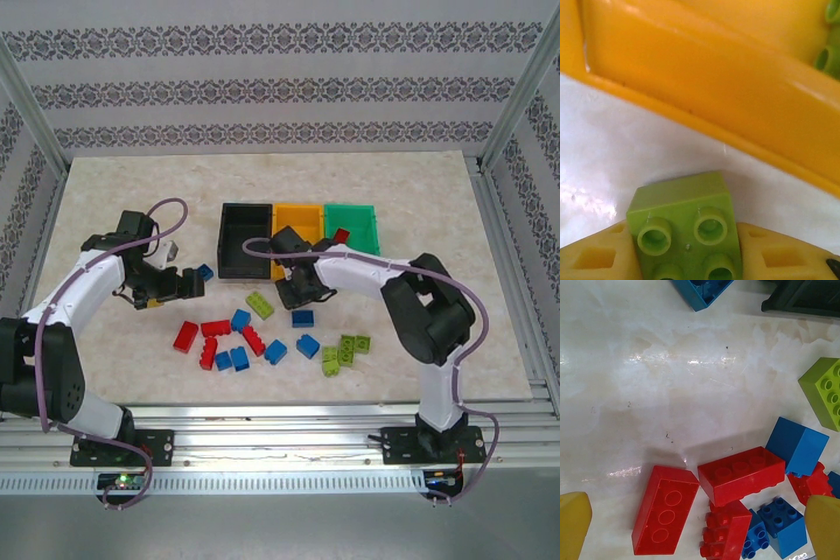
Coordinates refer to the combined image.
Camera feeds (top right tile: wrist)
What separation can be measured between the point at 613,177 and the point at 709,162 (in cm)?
3.8

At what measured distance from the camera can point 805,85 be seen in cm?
4.4

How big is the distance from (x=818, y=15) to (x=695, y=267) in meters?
0.091

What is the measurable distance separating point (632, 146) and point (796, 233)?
7.5cm

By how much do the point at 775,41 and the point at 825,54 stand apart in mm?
16

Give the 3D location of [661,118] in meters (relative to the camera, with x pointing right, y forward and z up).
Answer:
(-0.014, 0.089, 0.008)

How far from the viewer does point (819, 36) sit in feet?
0.271

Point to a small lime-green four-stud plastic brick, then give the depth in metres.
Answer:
[683,226], 0.075 metres

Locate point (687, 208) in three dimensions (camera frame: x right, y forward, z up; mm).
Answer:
(-4, 74, -21)

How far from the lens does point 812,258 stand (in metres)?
0.065

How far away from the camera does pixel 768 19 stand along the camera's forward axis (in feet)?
0.267

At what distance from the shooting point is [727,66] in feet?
0.143

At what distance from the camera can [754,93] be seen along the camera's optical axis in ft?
0.152

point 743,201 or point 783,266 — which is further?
point 743,201

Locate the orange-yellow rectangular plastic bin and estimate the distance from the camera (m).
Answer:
(722, 96), 0.049 m

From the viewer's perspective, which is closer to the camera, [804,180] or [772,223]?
[804,180]

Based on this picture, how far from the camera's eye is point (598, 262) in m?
0.069

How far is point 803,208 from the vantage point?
99 millimetres

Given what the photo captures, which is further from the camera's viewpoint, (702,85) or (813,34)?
(813,34)
